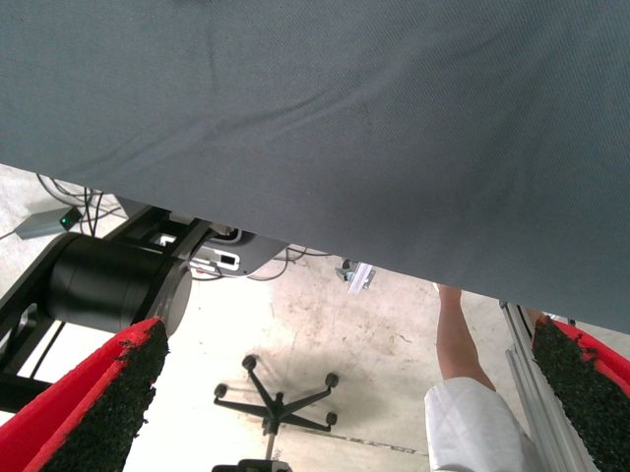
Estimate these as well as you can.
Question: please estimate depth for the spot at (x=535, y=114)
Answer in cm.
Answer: 17.5 centimetres

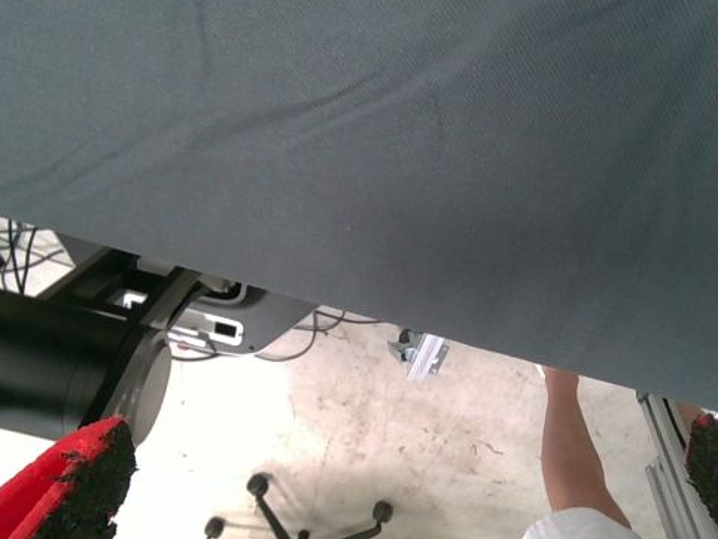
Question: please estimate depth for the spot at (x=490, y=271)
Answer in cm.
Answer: 21.9 centimetres

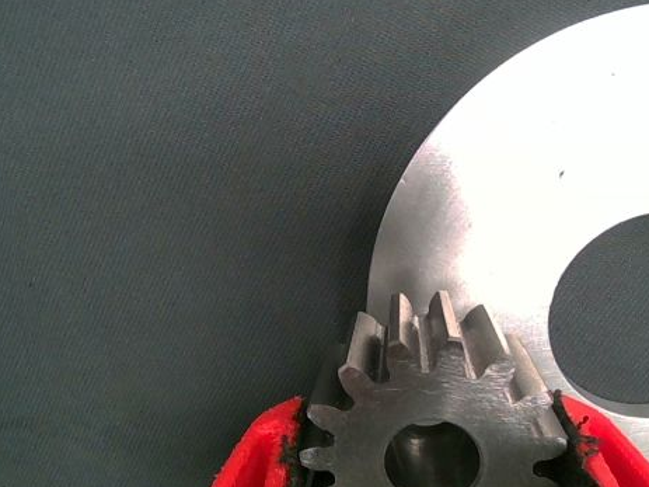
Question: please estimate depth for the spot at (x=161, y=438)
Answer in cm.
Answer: 15.5 centimetres

